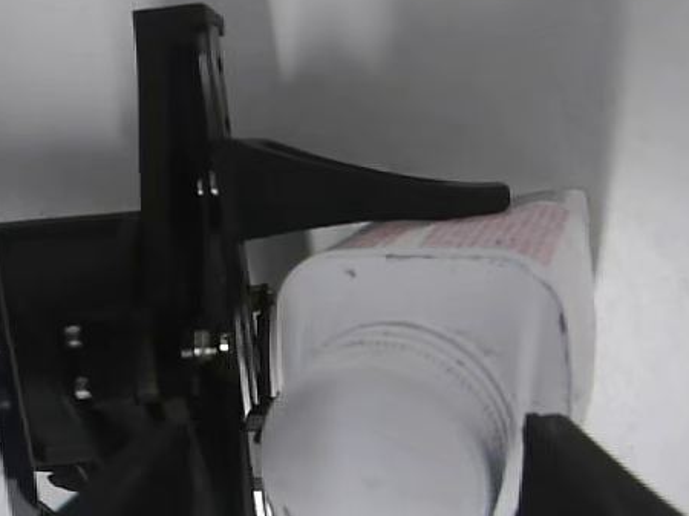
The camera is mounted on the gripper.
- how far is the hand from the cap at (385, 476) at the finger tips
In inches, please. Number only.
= 0.2
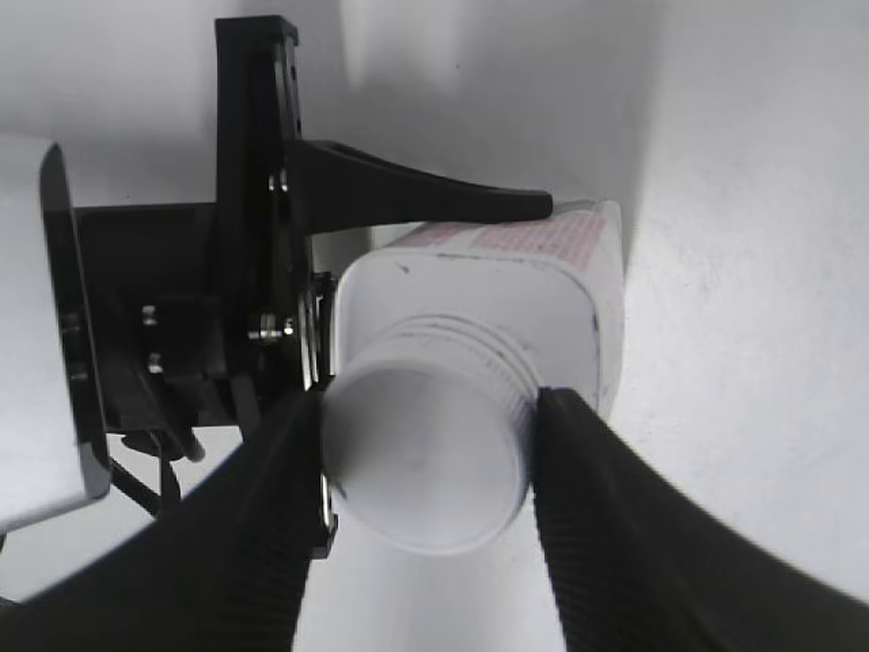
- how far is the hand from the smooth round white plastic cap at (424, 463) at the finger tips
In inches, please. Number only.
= 0.2
